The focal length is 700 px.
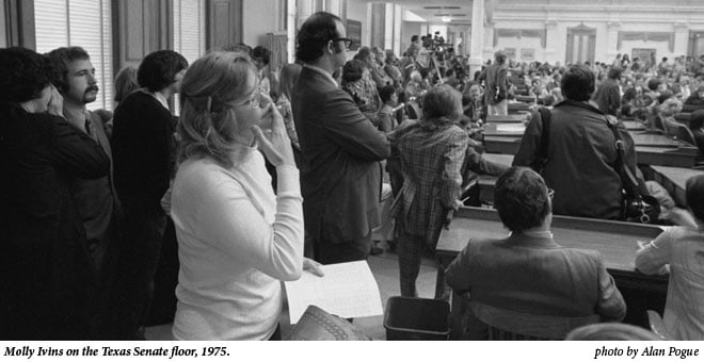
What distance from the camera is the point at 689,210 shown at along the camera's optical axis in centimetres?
196

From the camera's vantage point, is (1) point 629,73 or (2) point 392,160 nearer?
(2) point 392,160

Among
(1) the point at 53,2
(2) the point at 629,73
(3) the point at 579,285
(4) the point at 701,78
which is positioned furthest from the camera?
(2) the point at 629,73

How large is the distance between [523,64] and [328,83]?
68.7 feet

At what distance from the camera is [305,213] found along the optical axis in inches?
92.2

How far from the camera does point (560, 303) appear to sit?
5.79ft

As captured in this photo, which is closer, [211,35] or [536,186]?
[536,186]

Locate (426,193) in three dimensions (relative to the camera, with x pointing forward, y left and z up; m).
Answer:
(3.06, -0.32, -0.05)

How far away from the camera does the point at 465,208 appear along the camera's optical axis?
2.76 metres

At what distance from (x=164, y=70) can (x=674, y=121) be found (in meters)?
4.43

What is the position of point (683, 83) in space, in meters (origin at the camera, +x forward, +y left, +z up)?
(13.06, -6.15, 1.81)

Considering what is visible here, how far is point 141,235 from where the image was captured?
2.56 m

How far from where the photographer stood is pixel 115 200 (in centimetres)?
253

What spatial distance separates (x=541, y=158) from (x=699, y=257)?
1.06m

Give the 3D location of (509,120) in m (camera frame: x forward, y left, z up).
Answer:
(6.52, -1.46, 0.56)

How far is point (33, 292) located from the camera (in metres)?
1.90

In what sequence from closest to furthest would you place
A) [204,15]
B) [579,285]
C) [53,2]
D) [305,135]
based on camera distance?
1. [579,285]
2. [305,135]
3. [53,2]
4. [204,15]

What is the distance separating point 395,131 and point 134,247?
1.26m

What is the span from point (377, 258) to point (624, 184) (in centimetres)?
194

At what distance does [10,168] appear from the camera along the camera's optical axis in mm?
1813

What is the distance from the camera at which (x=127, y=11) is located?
5.35 meters

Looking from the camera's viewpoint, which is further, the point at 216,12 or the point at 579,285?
the point at 216,12

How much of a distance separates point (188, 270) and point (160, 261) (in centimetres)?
140
